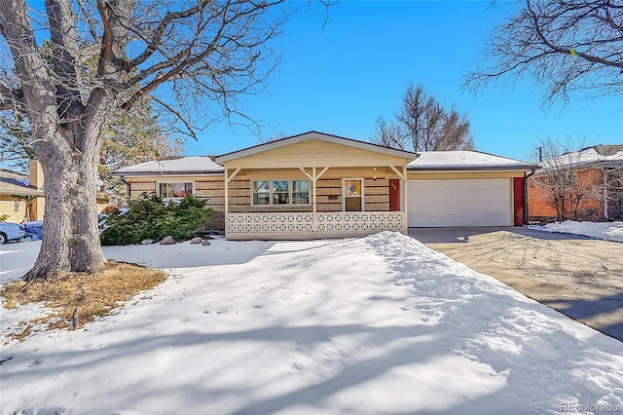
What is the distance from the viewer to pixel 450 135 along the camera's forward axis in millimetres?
26297

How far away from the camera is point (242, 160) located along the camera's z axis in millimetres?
9875

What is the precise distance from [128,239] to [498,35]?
463 inches

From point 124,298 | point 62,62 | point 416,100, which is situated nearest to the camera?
point 124,298

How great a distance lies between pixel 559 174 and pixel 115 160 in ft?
90.8

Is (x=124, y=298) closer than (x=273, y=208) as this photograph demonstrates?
Yes

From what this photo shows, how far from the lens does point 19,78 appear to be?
14.9ft

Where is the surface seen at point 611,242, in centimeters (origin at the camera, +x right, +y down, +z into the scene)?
(865, 100, 844)

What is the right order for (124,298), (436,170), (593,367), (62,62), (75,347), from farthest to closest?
(436,170) > (62,62) > (124,298) > (75,347) > (593,367)

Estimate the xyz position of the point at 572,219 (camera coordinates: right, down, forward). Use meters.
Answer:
(12.50, 0.58, 14.00)

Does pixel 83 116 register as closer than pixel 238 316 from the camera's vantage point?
No

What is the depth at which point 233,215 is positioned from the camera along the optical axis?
33.5 ft

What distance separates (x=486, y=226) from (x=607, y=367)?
11892 mm

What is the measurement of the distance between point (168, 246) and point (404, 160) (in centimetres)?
789

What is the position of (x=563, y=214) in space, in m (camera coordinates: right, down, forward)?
(12.06, 0.35, 14.04)

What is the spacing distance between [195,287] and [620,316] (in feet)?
18.1

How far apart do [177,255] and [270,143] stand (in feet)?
14.5

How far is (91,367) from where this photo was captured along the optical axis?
2.43 meters

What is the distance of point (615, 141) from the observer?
13984 mm

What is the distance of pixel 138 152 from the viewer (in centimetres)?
1959

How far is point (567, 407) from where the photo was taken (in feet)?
5.95

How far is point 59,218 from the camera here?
489 cm

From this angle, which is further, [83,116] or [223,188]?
[223,188]
